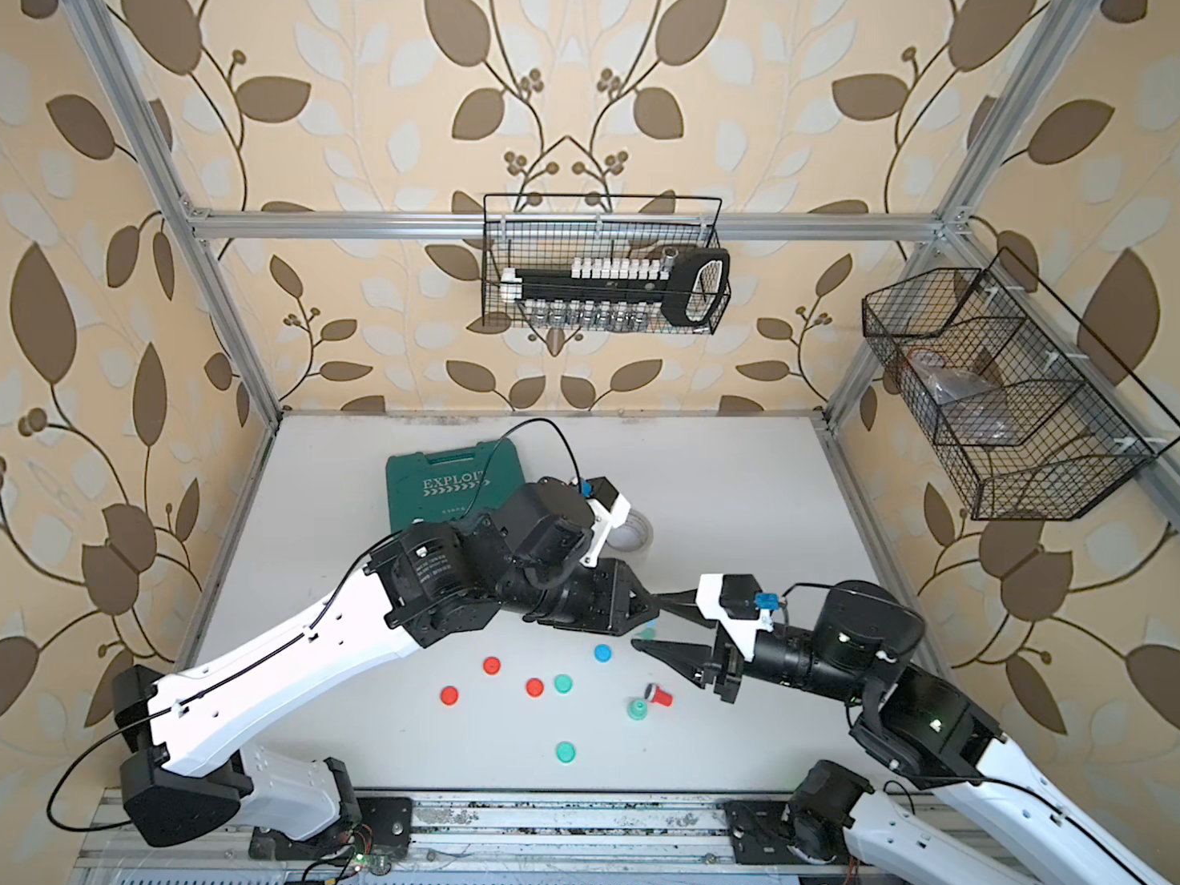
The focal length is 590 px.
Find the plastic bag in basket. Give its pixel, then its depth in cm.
(974, 410), 71.5 cm
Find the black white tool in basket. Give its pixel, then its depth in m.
(691, 288), 0.853 m
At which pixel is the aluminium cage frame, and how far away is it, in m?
(938, 227), 0.919 m
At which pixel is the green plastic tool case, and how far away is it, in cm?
(434, 480), 106.1 cm
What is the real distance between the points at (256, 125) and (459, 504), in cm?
64.0
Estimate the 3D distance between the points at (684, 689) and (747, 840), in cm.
20.0
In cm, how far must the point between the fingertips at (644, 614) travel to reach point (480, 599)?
23.4
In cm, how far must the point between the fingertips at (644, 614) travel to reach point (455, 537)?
24.1
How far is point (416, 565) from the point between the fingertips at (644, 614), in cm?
27.9
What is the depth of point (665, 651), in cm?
57.9
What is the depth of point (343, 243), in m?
0.97
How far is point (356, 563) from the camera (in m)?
0.44
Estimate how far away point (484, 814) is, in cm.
77.4
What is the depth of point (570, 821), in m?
0.77
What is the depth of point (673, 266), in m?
0.82
